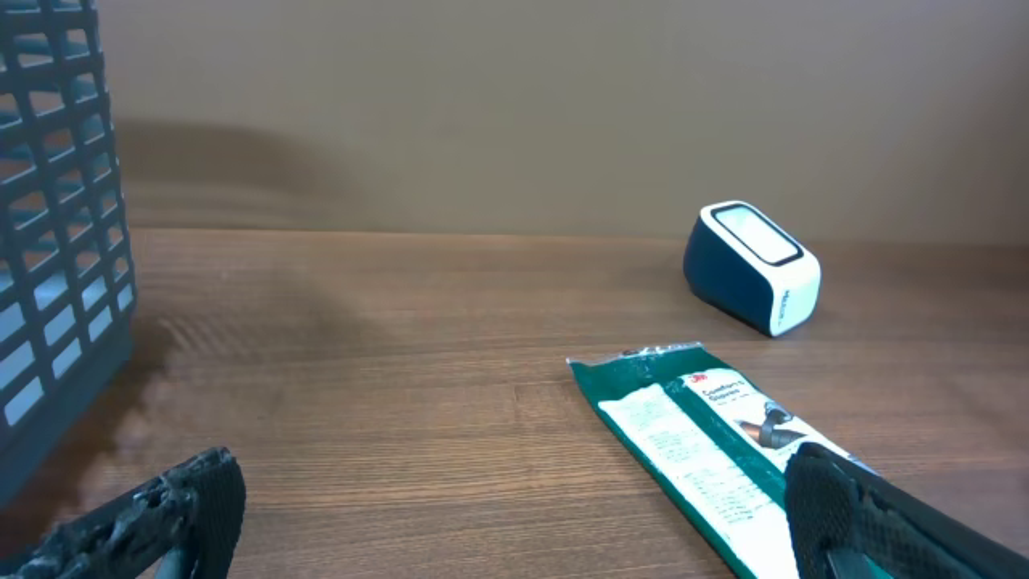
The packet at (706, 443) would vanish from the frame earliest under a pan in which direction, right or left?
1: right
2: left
2
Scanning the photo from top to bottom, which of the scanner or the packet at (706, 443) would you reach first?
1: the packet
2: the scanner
2
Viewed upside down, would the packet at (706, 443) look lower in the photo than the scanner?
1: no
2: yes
1
